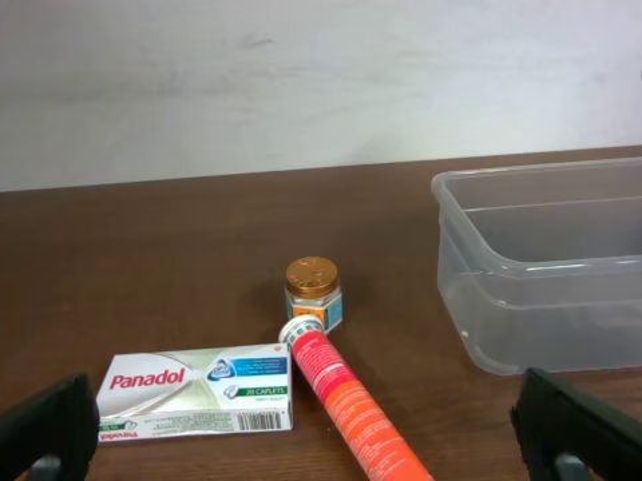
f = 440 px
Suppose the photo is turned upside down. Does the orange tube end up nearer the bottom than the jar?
no
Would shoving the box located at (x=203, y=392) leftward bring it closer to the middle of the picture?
no
